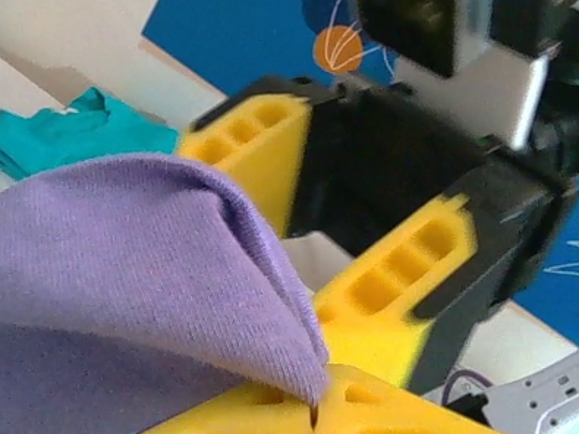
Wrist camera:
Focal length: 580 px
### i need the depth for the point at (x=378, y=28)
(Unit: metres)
0.172 metres.

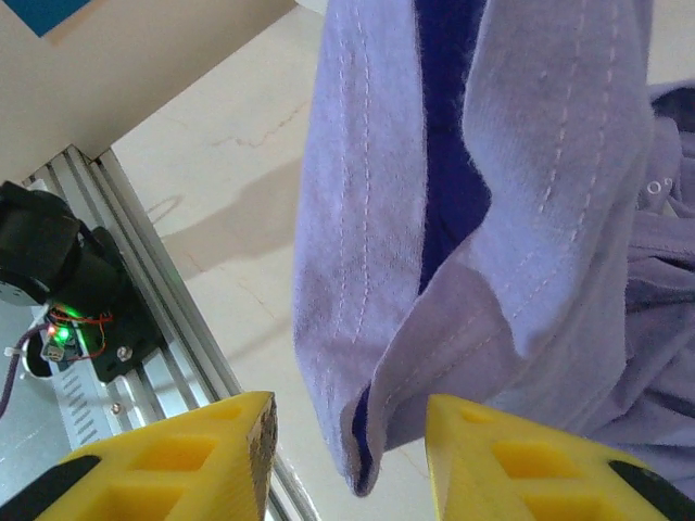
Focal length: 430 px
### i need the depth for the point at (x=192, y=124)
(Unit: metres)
0.562 metres.

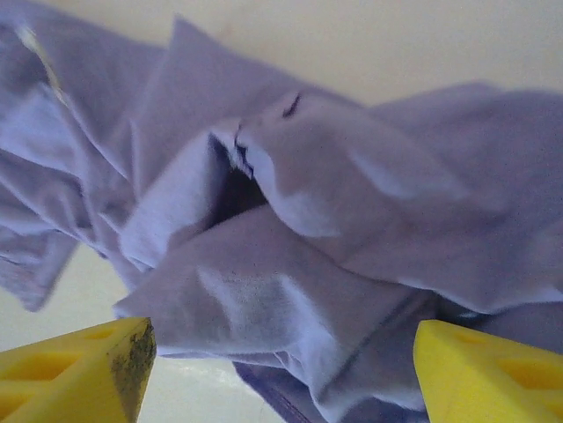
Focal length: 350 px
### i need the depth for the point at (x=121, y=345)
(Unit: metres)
0.078 metres.

